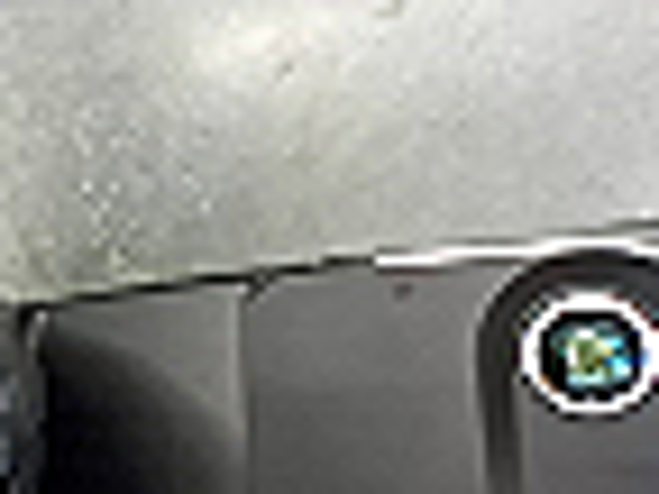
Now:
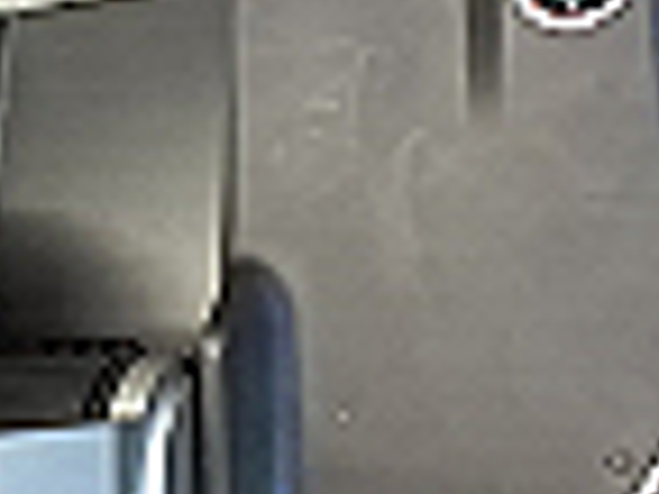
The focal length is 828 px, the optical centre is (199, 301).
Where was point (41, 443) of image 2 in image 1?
out of view
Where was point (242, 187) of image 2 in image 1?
out of view
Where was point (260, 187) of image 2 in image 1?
out of view
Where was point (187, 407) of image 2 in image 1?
out of view
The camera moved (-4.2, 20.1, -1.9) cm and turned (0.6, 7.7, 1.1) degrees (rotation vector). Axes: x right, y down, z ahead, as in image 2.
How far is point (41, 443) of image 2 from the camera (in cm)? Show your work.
Same point in image 1: out of view, so can't triangulate
Estimated depth ≈ 30.1 cm
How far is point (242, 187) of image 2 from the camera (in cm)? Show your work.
Same point in image 1: out of view, so can't triangulate
Estimated depth ≈ 42.5 cm
